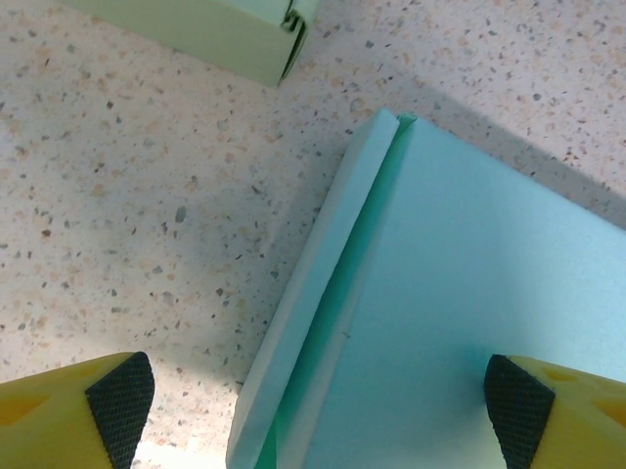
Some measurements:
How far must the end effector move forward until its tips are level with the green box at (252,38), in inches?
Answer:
about 1.9 inches
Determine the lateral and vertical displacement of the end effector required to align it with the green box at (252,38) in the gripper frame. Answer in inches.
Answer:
left: 0.7 inches, up: 2.9 inches
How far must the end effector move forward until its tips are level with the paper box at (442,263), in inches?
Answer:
about 0.7 inches
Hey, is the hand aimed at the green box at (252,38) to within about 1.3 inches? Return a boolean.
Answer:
false
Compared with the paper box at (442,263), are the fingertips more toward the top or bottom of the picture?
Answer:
bottom
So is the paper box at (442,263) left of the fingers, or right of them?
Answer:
right
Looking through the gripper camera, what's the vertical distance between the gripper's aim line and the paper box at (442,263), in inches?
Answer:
up: 0.8 inches
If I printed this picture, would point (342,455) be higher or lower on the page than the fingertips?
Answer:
lower
